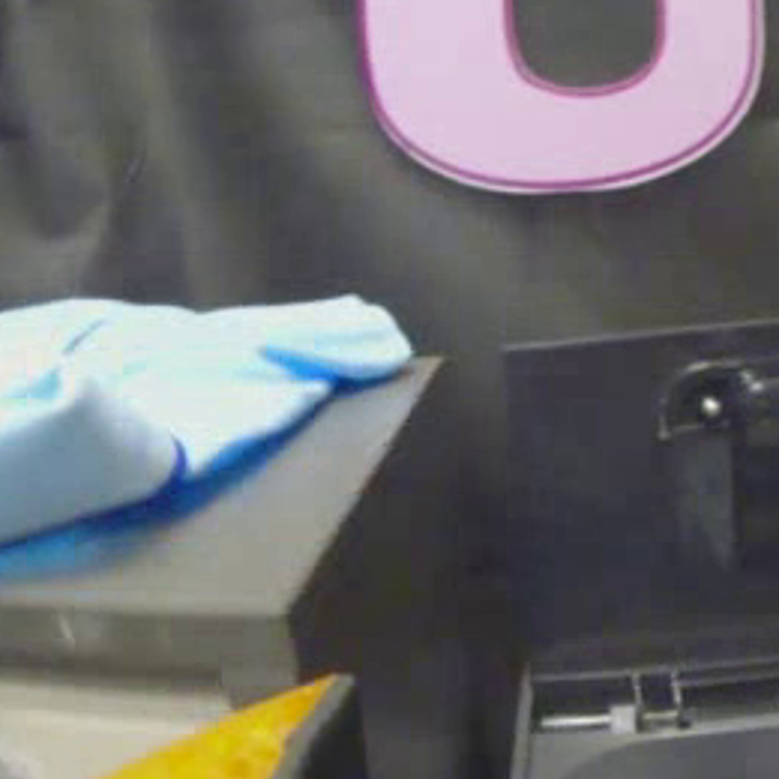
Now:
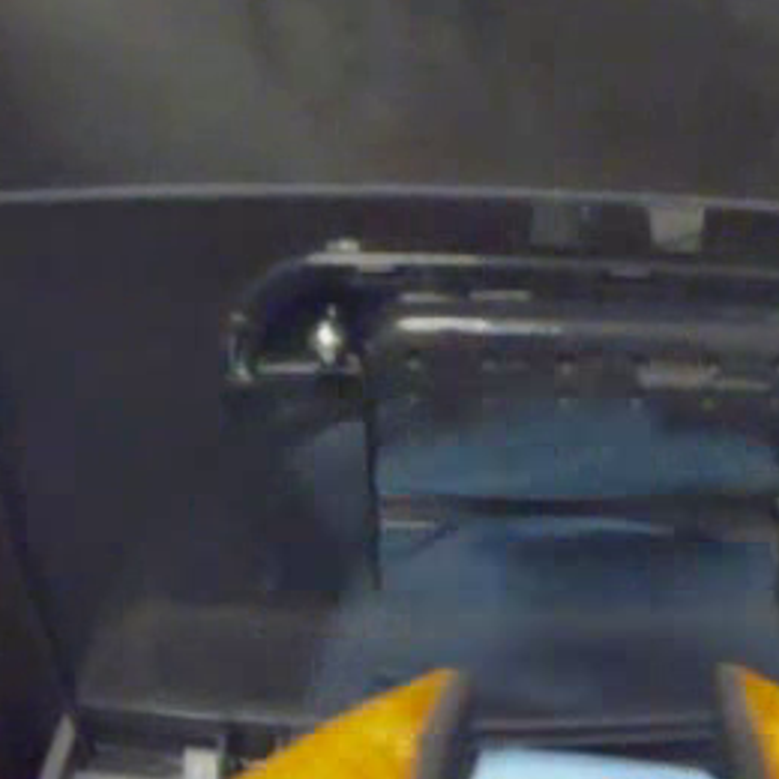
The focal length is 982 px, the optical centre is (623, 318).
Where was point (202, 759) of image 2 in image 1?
[623, 706]
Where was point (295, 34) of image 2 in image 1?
[596, 268]
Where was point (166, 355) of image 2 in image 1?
[622, 424]
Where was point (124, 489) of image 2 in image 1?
[590, 515]
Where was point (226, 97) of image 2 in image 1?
[562, 312]
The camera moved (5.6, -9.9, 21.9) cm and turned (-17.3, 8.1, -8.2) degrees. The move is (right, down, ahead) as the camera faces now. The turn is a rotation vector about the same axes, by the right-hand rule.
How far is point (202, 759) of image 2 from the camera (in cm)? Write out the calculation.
Same point in image 1: (623, 706)
Lens distortion: too large to triangulate
Estimated depth: about 28.8 cm
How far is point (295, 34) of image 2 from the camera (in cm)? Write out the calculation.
Same point in image 1: (596, 268)
Lens distortion: too large to triangulate
Estimated depth: about 38.1 cm
